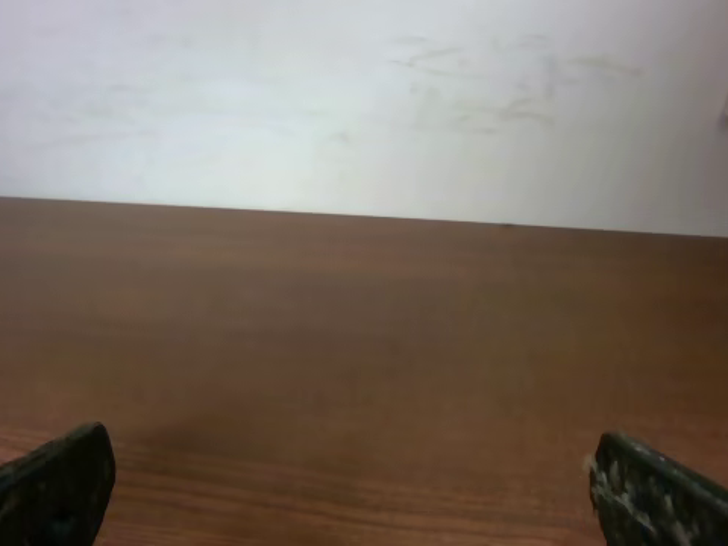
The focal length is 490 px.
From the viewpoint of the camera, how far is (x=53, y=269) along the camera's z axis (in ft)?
1.613

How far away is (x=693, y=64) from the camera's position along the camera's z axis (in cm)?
51.7

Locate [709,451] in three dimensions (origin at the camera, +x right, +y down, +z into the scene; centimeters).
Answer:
(22.0, 11.4, 31.5)

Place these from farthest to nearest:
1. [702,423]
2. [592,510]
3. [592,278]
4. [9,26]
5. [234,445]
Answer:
[9,26] → [592,278] → [702,423] → [234,445] → [592,510]

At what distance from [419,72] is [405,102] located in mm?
35

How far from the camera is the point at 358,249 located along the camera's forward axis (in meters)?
0.550

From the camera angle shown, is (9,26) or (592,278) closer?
(592,278)

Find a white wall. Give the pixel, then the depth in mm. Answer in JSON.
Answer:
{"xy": [332, 91], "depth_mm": 561}

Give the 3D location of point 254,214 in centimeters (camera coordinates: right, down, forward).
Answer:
(-14.0, -7.4, 62.3)

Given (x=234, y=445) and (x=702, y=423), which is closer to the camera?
(x=234, y=445)

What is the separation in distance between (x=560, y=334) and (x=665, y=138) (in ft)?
0.982

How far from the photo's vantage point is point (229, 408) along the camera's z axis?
0.335 metres

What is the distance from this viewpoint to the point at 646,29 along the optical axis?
0.505 m

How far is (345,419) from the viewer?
33.0 centimetres

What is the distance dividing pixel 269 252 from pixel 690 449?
0.406m

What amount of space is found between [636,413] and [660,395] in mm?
32

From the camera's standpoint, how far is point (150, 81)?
571 mm

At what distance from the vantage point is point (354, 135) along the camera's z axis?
1.914 ft
